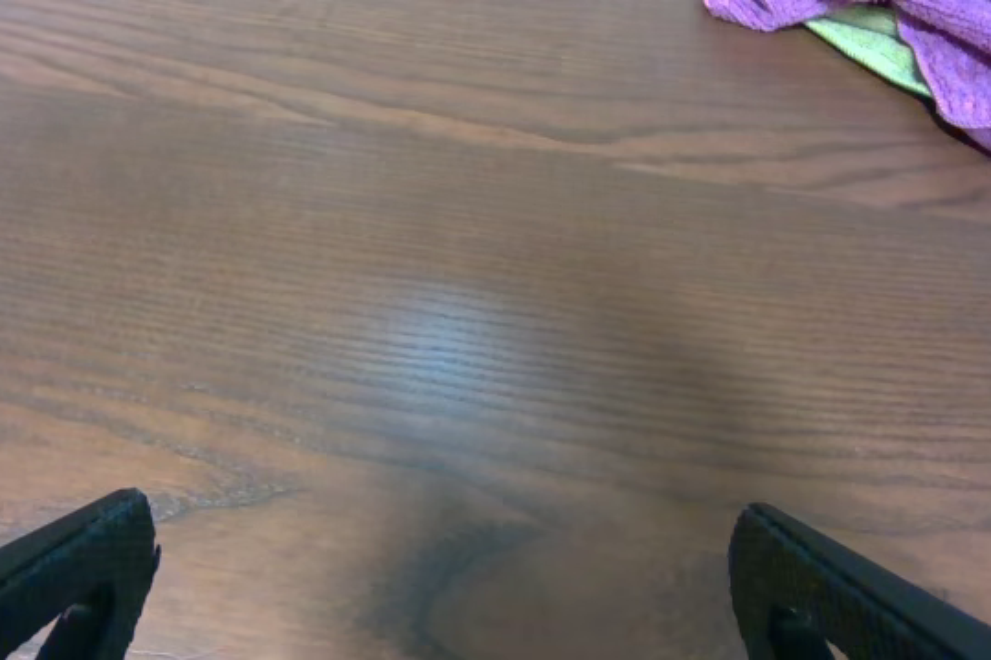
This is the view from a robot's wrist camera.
To be level with the cloth seen at (968, 35), the gripper must still advance 30 centimetres.
Aiming the tool tip at the cloth seen at (968, 35) without moving forward requires 29 centimetres to the right and 8 centimetres up.
